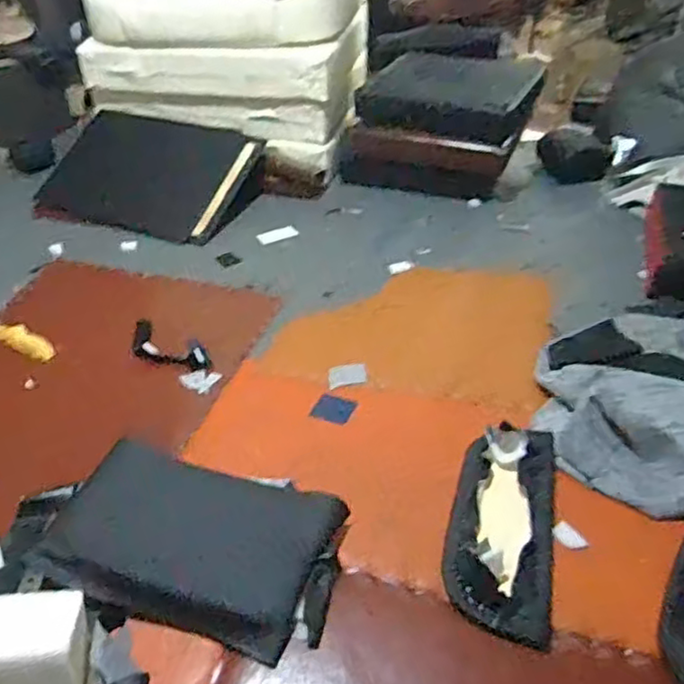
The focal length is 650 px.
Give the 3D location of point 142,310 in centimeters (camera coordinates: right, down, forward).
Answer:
(-49.0, -7.3, 158.7)

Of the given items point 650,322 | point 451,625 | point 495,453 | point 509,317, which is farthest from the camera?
point 509,317

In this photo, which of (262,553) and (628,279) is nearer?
(262,553)

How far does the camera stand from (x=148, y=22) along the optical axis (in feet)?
6.66

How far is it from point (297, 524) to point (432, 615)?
0.26m

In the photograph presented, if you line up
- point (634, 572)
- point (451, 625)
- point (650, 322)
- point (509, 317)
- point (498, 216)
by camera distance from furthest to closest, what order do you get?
point (498, 216)
point (509, 317)
point (650, 322)
point (634, 572)
point (451, 625)

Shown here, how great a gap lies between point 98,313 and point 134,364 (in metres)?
0.17

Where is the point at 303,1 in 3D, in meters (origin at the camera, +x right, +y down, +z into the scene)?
(-0.113, -0.940, 1.935)

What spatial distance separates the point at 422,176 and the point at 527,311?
0.59 m

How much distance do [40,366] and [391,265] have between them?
3.045ft

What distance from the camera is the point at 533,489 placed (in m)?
1.12

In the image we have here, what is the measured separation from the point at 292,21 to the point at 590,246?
1034mm

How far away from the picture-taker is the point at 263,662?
89.7cm

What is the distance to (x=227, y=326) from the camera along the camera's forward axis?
1602mm

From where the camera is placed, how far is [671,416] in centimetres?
122.8

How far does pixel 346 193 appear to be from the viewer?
1.96 metres

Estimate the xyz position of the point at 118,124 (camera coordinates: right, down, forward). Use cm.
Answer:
(-71.8, -68.5, 213.0)

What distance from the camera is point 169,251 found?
182.4cm

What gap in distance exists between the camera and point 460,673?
0.90 metres

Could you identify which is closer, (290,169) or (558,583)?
(558,583)

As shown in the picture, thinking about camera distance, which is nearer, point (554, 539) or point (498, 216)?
point (554, 539)

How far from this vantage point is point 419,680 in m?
0.89

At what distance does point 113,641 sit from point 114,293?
913 millimetres
